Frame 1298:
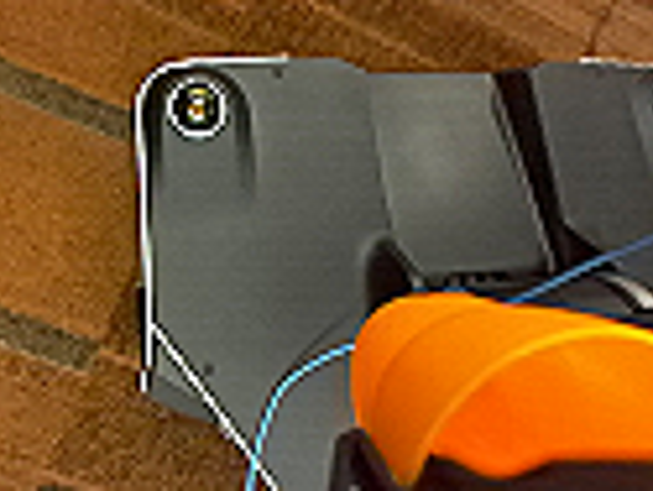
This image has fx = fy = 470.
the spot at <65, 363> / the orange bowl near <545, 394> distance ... 25.6 inches.
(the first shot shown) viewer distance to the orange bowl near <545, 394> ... 6.2 inches.
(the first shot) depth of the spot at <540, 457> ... 5.9 inches.
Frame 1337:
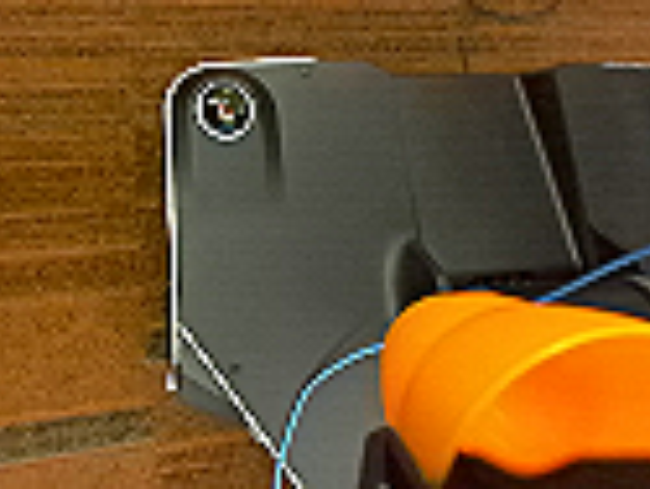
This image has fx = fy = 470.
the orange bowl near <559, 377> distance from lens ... 6.4 inches.
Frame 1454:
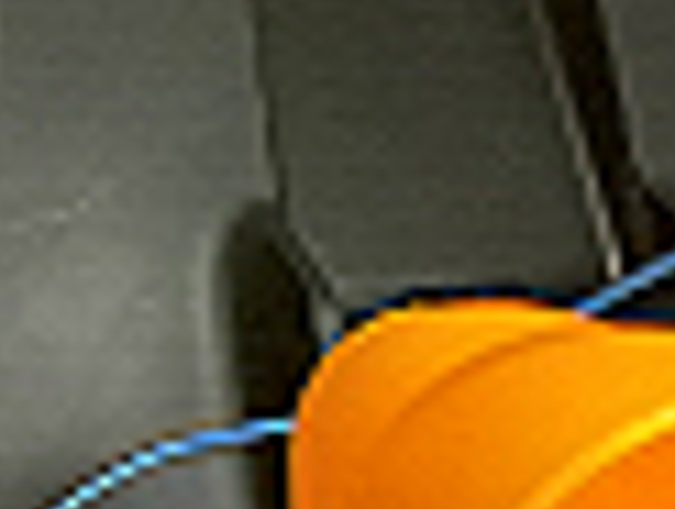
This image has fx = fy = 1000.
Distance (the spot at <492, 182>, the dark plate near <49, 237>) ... 9.3 inches.
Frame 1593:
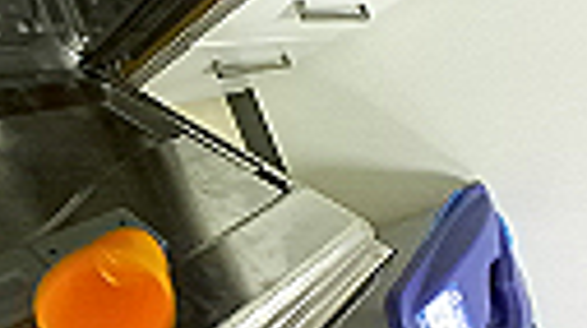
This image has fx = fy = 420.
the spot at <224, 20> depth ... 26.3 inches.
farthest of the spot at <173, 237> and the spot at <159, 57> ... The spot at <159, 57>.
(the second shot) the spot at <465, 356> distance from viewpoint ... 5.1 inches.
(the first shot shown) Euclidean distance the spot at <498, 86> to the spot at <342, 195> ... 10.2 inches.
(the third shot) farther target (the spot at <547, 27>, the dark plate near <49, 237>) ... The spot at <547, 27>.
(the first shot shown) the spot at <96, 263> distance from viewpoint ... 25.5 inches.
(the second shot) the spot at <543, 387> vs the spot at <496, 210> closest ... The spot at <543, 387>.
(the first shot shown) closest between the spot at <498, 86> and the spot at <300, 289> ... The spot at <300, 289>.
